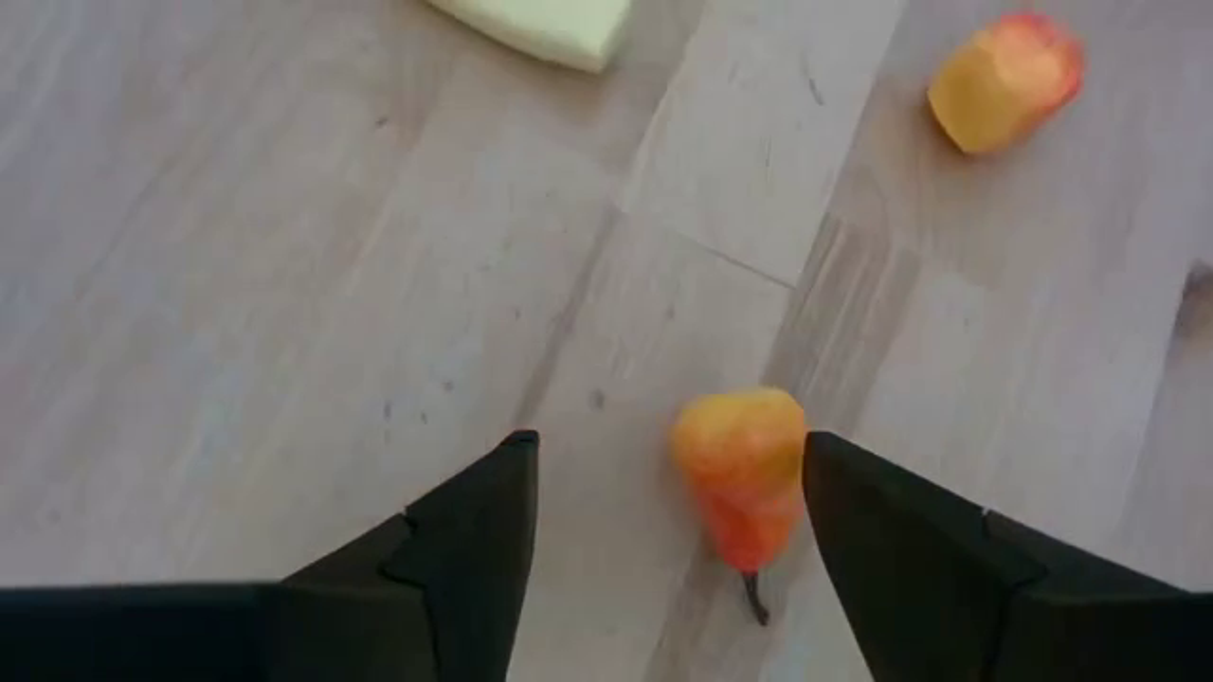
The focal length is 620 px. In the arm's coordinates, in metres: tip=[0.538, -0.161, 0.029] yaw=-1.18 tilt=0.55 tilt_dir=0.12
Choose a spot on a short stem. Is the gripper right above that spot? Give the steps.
Short stem: at (751, 593)
Spot straight below the gripper: (637, 455)
Gap right in the image ≈ 0.025 m
Gap up in the image ≈ -0.030 m
Image right, in the arm's axes = (cos(yaw), sin(yaw)) = (cos(-1.18), sin(-1.18)) = (0.381, -0.925)
Image up, in the arm's axes = (-sin(yaw), cos(yaw)) = (0.925, 0.381)
Move = gap right × image right + gap up × image up = 0.025 × (0.381, -0.925) + (-0.030) × (0.925, 0.381) = (-0.018, -0.035) m
Goal = tip + move = (0.538, -0.161) + (-0.018, -0.035) = (0.520, -0.196) m
Length of the move = √((-0.018)² + (-0.035)²) = 0.039 m
Lined up (within 0.02 m)? 0.039 ≥ 0.02, so no
